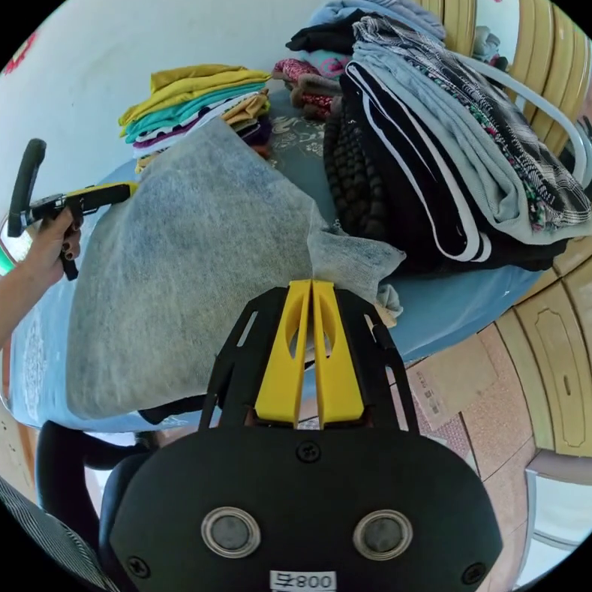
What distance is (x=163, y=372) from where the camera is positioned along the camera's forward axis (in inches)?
5.83

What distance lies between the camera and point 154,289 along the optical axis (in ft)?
0.546

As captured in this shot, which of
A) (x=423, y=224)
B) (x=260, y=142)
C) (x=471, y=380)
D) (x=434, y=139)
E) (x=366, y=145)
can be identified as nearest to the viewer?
(x=434, y=139)

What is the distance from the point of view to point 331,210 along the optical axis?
0.276 metres

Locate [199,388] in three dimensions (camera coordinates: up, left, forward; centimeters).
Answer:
(-7.3, 7.6, 14.9)

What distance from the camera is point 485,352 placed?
0.546 metres

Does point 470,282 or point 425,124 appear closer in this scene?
point 425,124

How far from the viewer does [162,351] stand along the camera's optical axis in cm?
15.1

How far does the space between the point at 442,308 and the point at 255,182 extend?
26.2 centimetres

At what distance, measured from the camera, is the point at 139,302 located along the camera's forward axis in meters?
0.164

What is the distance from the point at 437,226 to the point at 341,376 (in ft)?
0.440

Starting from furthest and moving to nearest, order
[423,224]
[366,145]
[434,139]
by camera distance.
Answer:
1. [366,145]
2. [423,224]
3. [434,139]

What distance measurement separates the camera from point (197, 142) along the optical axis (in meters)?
0.209

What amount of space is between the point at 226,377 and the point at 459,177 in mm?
184

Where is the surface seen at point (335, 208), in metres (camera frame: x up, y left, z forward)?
(0.120, -0.053, 0.273)

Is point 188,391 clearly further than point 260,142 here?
No

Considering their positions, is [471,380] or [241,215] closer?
[241,215]

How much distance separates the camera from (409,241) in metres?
0.179

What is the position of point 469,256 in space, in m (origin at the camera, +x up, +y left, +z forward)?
(0.027, -0.120, 0.115)

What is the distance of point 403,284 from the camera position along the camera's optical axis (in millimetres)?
226

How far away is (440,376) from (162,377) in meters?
0.744

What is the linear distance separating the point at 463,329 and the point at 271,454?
0.396m

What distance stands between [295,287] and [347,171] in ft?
0.757
